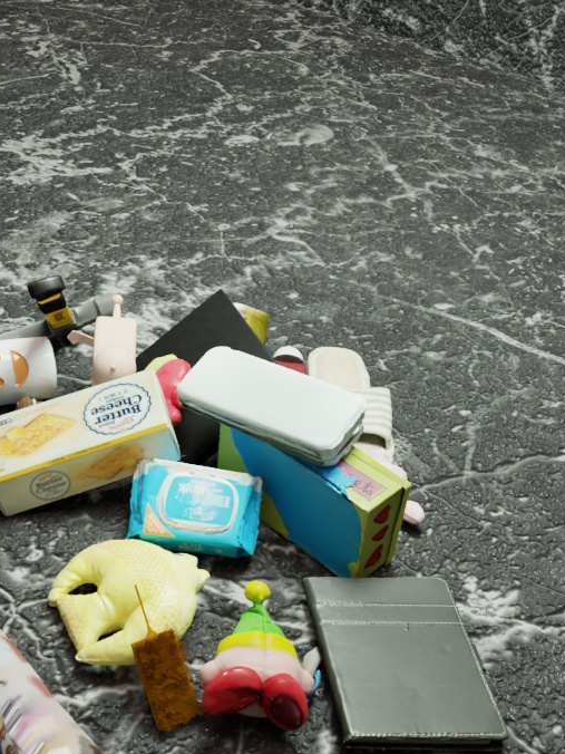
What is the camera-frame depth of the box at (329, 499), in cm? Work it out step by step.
Opposite edges: (219, 427), (396, 545)
Actual span parallel to the image plane ≈ 23.7 cm
Apparent span = √((396 - 219)² + (545 - 427)²) = 213 px
Focal length ≈ 1020 px
Distance = focal length × actual span / apparent span = 1020 × 23.7 / 213 = 113.5 cm
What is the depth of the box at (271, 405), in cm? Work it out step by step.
Opposite edges: (192, 367), (358, 438)
Actual span parallel to the image plane ≈ 19.7 cm
Apparent span = √((358 - 192)² + (438 - 367)²) = 181 px
Distance = focal length × actual span / apparent span = 1020 × 19.7 / 181 = 111.0 cm
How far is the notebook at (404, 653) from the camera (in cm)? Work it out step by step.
Opposite edges: (304, 579), (505, 738)
Actual span parallel to the image plane ≈ 25.3 cm
Apparent span = √((505 - 304)² + (738 - 579)²) = 256 px
Distance = focal length × actual span / apparent span = 1020 × 25.3 / 256 = 100.8 cm
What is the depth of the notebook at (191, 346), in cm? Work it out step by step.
Opposite edges: (174, 430), (269, 352)
Actual span parallel to the image plane ≈ 15.6 cm
Apparent span = √((269 - 174)² + (430 - 352)²) = 123 px
Distance = focal length × actual span / apparent span = 1020 × 15.6 / 123 = 129.4 cm
